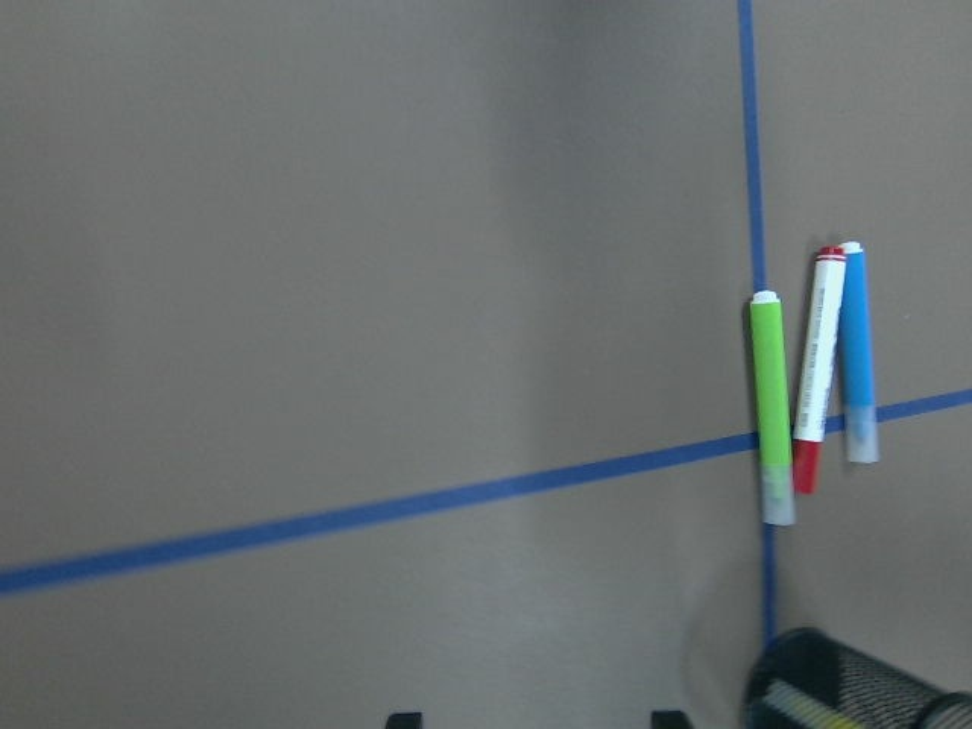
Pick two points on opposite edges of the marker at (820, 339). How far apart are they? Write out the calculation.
Actual size ≈ 14.3 cm
Edge pixels: (802, 492), (832, 247)
Size in the image = √((832 − 802)² + (492 − 247)²) = 247 px
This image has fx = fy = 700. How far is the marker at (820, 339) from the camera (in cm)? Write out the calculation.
Depth = focal length × actual size ÷ size in the image = 700 × 14.3 ÷ 247 = 40.5 cm
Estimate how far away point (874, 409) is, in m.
0.44
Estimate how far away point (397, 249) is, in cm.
30.8
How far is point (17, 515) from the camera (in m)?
0.26
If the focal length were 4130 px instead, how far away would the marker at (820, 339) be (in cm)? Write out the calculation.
Depth = focal length × actual size ÷ size in the image = 4130 × 14.3 ÷ 247 = 239.1 cm
